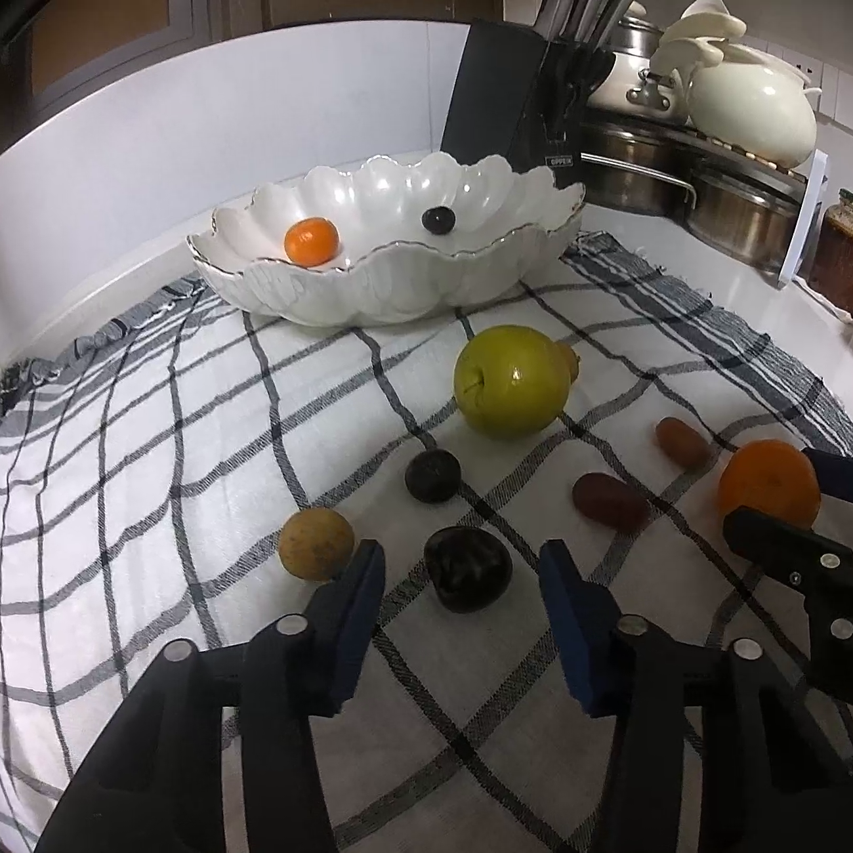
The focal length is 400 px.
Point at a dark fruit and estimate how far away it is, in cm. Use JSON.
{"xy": [466, 569], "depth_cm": 12.0}
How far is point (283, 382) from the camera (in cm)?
20.6
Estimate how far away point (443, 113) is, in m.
0.381
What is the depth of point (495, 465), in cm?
16.8
